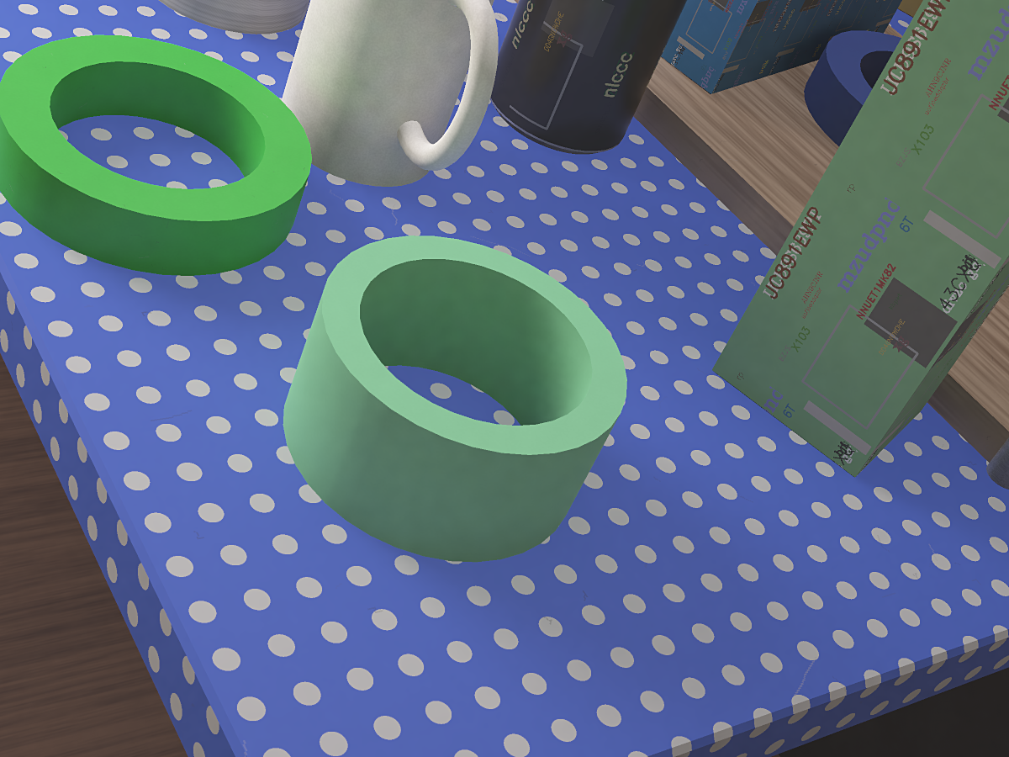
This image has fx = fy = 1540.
Q1. Need to know the nearer one: the mug located at (392, 85) or pixel (923, 71).
A1. pixel (923, 71)

Q2. Say the depth of pixel (81, 211).
A2. 50.6 cm

Q3. Pixel (589, 187) is how far from the camera?
A3. 66.1 cm

Q4. Work out how far pixel (604, 125) is from the camera's viewpoint.
A4. 66.6 cm

Q5. pixel (520, 515) vs pixel (66, 138), which is further away
A5. pixel (66, 138)

Q6. From the camera, how far is pixel (996, 351)?
A6. 64.2 cm

